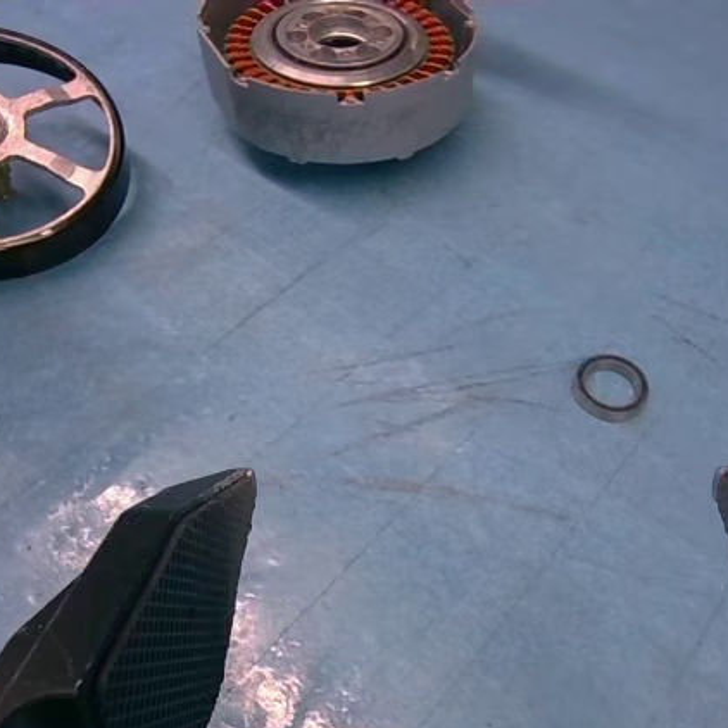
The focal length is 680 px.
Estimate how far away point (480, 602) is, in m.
0.162
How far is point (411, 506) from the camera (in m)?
0.174
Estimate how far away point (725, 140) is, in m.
0.271
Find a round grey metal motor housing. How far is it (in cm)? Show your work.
Location: (326, 104)
Endpoints: (209, 81), (471, 81)
Span in the image = 471 - 209 = 262 px
Physical span: about 9.1 cm
Distance = focal length * physical span / span in the image = 680 * 9.1 / 262 = 23.6 cm
